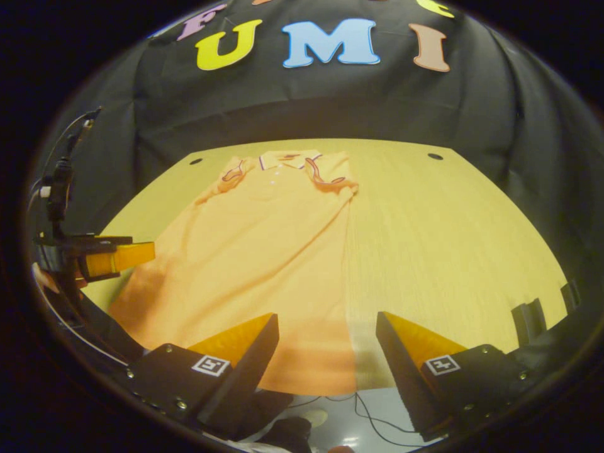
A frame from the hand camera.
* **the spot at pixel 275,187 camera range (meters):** 0.407
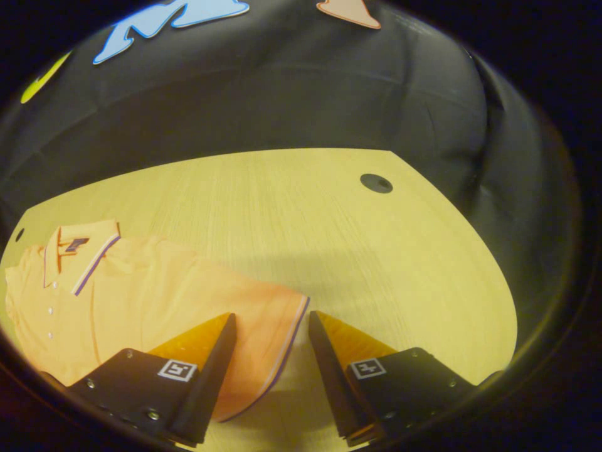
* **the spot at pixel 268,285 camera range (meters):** 0.151
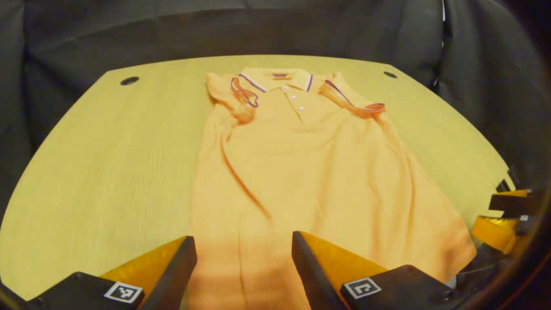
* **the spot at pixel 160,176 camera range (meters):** 0.255
